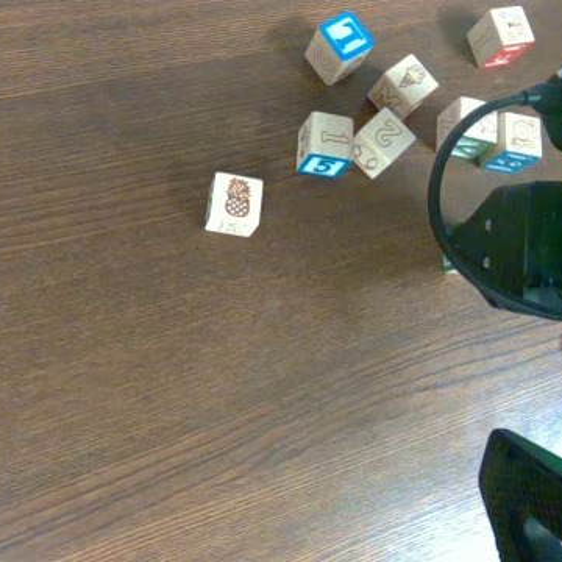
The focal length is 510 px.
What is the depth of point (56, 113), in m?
0.334
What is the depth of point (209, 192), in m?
0.319
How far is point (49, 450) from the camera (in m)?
0.293
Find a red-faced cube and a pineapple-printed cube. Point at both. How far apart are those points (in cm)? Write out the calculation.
Red-faced cube: at (501, 36), depth ≈ 37.7 cm
Pineapple-printed cube: at (233, 205), depth ≈ 31.1 cm
Gap in the image plane ≈ 24.3 cm
Depth gap = 37.7 - 31.1 = 6.6 cm
Straight-line distance = √(gap in the image plane² + depth gap²) = √(24.3² + 6.6²) = 25.2 cm
